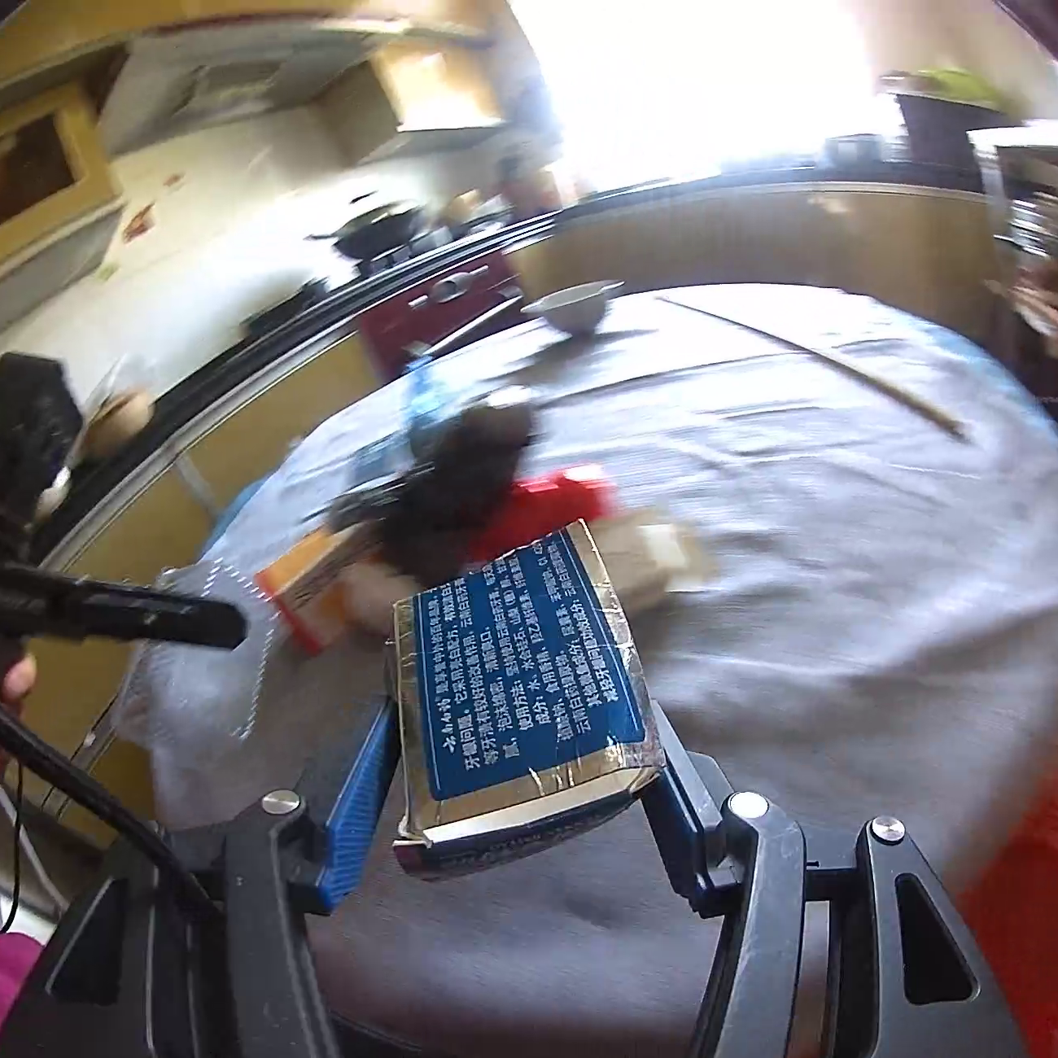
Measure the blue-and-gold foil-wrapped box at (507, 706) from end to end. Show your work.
Physical span ≈ 5.2 cm
Edges: (404, 750), (636, 652)
Span in pixels = sqrt((636 - 404)^2 + (750 - 652)^2) = 252 px
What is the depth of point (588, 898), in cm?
13.8
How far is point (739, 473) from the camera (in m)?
0.272
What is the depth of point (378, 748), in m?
0.097
